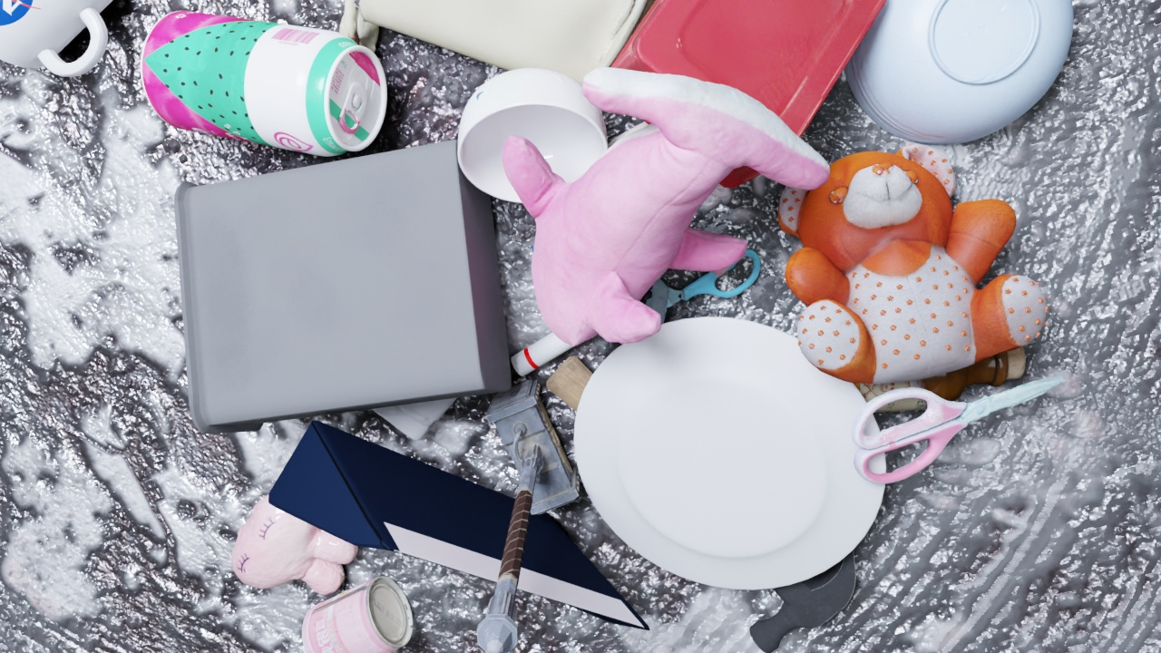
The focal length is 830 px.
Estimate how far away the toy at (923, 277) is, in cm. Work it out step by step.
Endpoints: (787, 284), (1038, 284)
Physical span ≈ 17.4 cm
Apparent span = 1038 - 787 = 251 px
Depth = focal length × physical span / apparent span = 830 × 17.4 / 251 = 57.5 cm
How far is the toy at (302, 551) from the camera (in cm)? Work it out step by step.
Endpoints: (239, 530), (340, 586)
Physical span ≈ 10.5 cm
Apparent span = √((340 - 239)² + (586 - 530)²) = 115 px
Depth = focal length × physical span / apparent span = 830 × 10.5 / 115 = 75.8 cm
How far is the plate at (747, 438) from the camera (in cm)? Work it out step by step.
Endpoints: (582, 485), (883, 485)
Physical span ≈ 23.4 cm
Apparent span = 883 - 582 = 301 px
Depth = focal length × physical span / apparent span = 830 × 23.4 / 301 = 64.5 cm
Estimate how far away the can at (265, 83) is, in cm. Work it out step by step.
Endpoints: (140, 62), (386, 104)
Physical span ≈ 18.5 cm
Apparent span = √((386 - 140)² + (104 - 62)²) = 250 px
Depth = focal length × physical span / apparent span = 830 × 18.5 / 250 = 61.4 cm
